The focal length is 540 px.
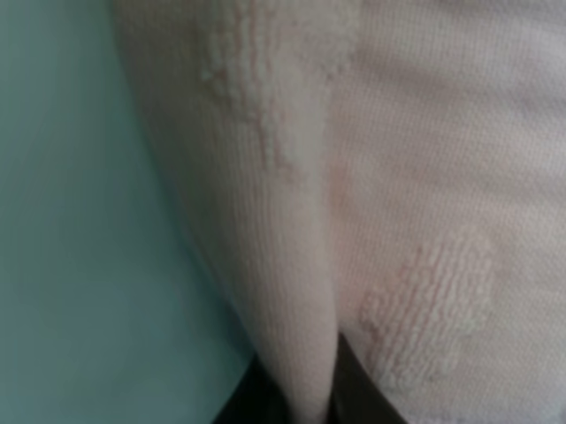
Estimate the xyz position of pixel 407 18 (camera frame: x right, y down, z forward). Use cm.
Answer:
(2.1, -3.4, 9.3)

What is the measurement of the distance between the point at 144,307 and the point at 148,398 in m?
0.02

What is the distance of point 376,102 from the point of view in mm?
99

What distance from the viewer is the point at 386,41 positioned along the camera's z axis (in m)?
0.09

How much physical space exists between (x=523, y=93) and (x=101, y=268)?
90mm

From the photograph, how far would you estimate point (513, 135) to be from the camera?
0.10 m

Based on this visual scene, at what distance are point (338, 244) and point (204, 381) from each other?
45 millimetres

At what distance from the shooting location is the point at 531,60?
0.10 meters

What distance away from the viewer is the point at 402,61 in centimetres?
9.5

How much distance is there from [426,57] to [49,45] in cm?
6.8

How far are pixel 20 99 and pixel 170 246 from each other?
39 mm

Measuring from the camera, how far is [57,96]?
101 millimetres

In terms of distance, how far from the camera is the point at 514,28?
0.316ft

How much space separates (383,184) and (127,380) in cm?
7.1

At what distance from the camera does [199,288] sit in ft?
0.37

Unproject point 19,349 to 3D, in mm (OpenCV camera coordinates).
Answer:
(-57, 29, 117)

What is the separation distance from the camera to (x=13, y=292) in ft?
0.37

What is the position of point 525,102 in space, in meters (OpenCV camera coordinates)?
(0.045, -0.021, 0.101)
